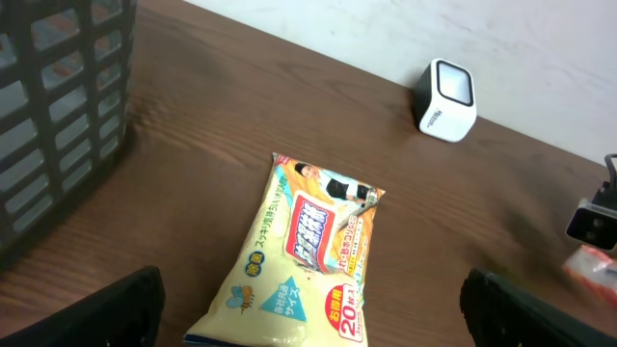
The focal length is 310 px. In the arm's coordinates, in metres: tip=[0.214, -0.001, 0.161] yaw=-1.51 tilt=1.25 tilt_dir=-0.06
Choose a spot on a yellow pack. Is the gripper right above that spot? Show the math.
Yellow pack: pixel (287, 302)
Where the gripper would land: below the image
Gap right in the image ≈ 0.028 m
Gap up in the image ≈ 0.043 m
Image right, in the arm's axes = (cos(yaw), sin(yaw)) = (cos(-1.51), sin(-1.51)) = (0.061, -0.998)
Image up, in the arm's axes = (-sin(yaw), cos(yaw)) = (0.998, 0.061)
Move = gap right * image right + gap up * image up = 0.028 * (0.061, -0.998) + 0.043 * (0.998, 0.061) = (0.045, -0.025) m
Goal = tip + move = (0.214, -0.001) + (0.045, -0.025) = (0.259, -0.026) m
Distance to move = sqrt(0.045^2 + (-0.025)^2) = 0.051 m
Lined up (within 0.02 m)? 0.051 >= 0.02, so no
